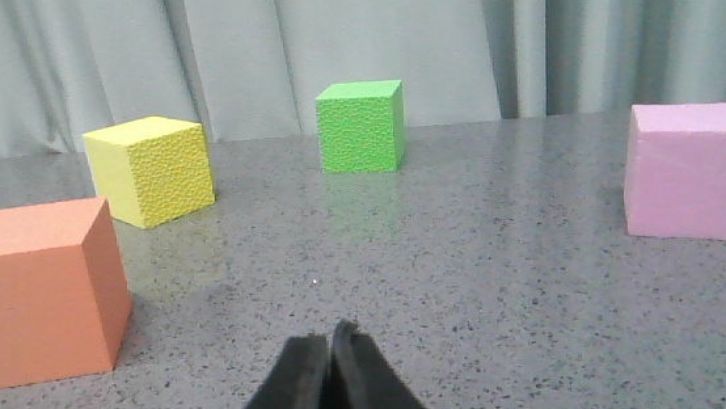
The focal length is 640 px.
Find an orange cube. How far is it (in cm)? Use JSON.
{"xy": [30, 279], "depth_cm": 26.5}
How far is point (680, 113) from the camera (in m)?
0.362
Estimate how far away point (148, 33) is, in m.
0.613
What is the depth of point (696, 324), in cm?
27.6
